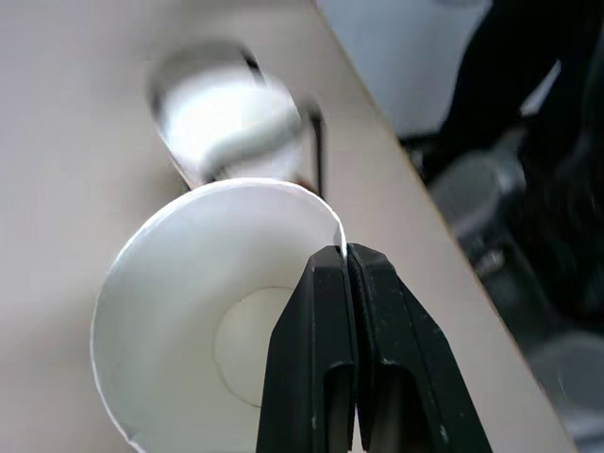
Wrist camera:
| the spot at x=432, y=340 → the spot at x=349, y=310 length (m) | 0.015 |
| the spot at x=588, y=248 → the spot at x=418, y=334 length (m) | 0.353 |
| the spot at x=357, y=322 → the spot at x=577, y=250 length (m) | 0.362 |
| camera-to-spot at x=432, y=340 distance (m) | 0.064 |
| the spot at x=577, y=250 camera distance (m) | 0.338 |
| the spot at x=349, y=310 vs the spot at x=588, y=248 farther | spot at x=588, y=248 |
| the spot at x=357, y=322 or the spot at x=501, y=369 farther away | spot at x=501, y=369 |
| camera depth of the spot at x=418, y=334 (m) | 0.064 |
